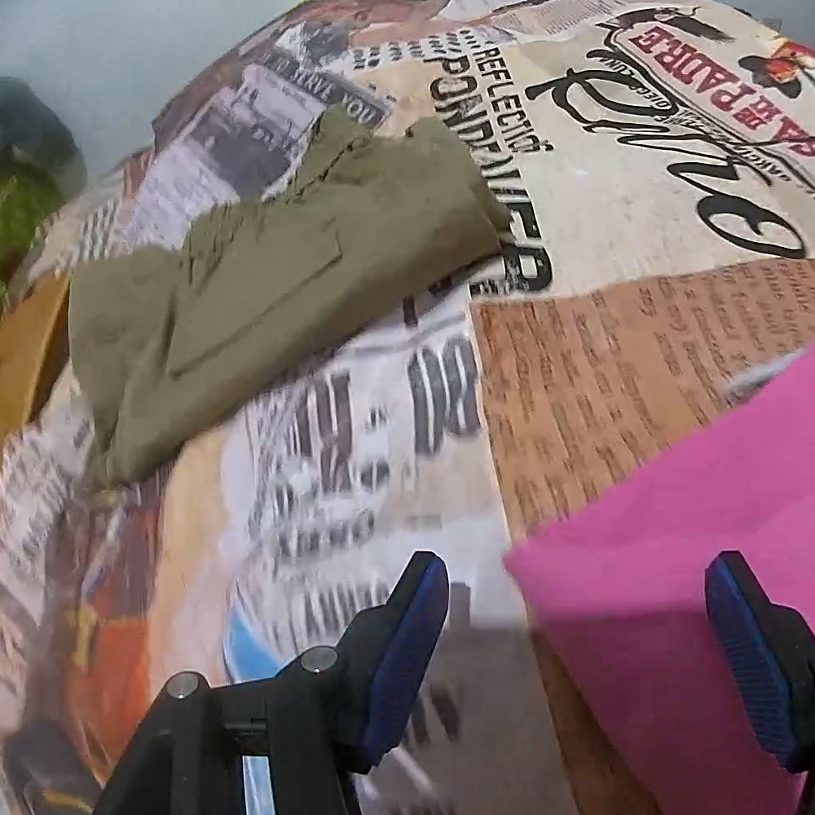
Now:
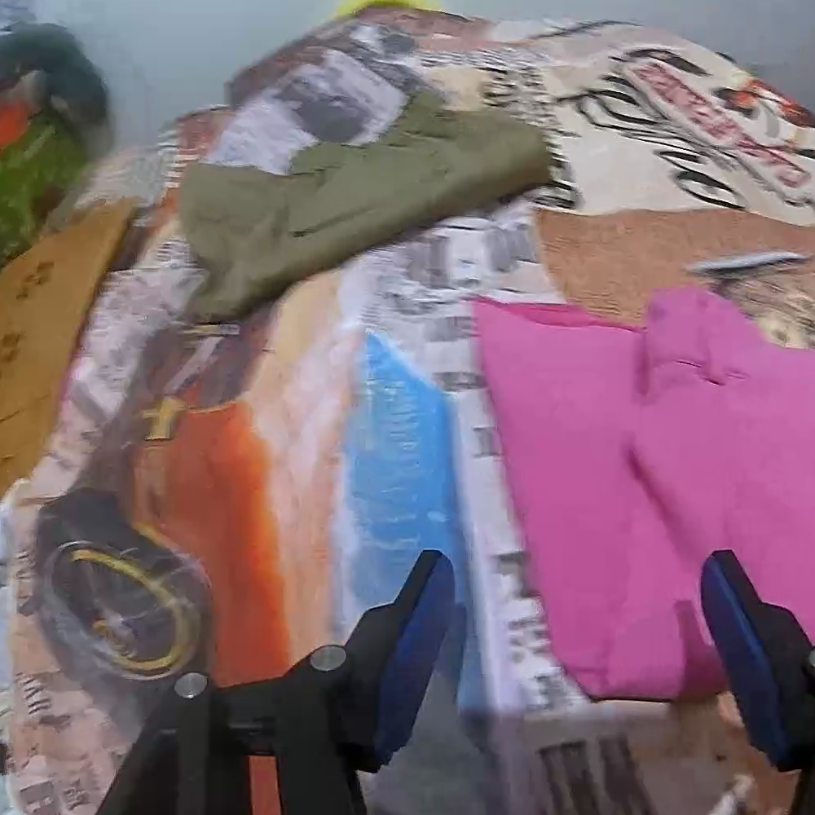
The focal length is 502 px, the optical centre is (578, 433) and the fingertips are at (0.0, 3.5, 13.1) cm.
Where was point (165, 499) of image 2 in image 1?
[101, 742]
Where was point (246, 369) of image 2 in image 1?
[147, 572]
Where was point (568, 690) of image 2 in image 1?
out of view
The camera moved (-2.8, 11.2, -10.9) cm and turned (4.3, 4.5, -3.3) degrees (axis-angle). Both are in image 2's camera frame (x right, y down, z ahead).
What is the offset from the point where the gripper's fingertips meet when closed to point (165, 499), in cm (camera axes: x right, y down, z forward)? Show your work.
Same point in image 1: (101, 742)
Lens distortion: too large to triangulate
Depth by eye ≈ 20.1 cm
Right of the camera ≈ -22.3 cm
Down from the camera ≈ 3.6 cm
From the fingertips = (right, down, depth) - fingertips = (-22.3, 3.6, 20.1) - (0.0, 3.5, 13.1) = (-22.3, 0.1, 7.0) cm
Between the fingers? no
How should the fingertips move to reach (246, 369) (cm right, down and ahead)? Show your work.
Same point in image 1: (147, 572)
Lens distortion: too large to triangulate
Depth by eye ≈ 26.4 cm
Right of the camera ≈ -20.9 cm
Down from the camera ≈ -4.0 cm
From the fingertips = (right, down, depth) - fingertips = (-20.9, -4.0, 26.4) - (0.0, 3.5, 13.1) = (-20.9, -7.5, 13.3) cm
Between the fingers? no
